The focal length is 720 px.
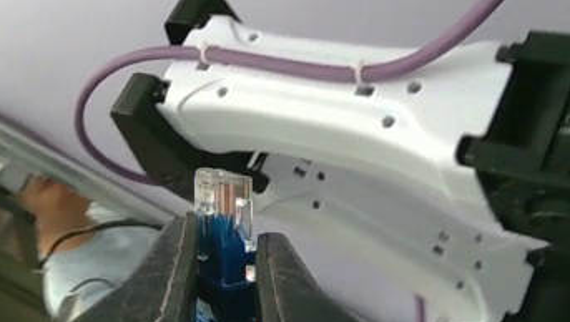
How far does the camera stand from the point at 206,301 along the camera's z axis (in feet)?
0.444

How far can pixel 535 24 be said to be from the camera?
2.454 feet

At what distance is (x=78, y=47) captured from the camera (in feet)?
2.496

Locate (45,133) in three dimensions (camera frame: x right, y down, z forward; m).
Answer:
(-0.271, -0.031, 0.797)

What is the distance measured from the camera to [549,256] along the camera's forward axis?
49.4 centimetres

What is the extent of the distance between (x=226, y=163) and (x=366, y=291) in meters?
0.463

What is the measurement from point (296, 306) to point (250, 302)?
4.0 centimetres

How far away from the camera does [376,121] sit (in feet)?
1.008

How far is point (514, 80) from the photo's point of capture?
287 millimetres

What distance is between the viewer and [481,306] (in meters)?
0.477

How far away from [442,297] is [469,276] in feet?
0.076

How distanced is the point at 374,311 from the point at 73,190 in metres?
0.374

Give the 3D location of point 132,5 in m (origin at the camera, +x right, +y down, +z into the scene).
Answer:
(-0.161, -0.162, 0.743)

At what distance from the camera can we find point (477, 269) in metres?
0.478

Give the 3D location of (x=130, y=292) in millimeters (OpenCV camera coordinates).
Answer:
(-23, 19, 103)

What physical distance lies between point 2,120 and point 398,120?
1.987 ft

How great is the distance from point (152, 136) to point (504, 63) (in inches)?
7.28

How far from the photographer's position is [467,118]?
286 millimetres
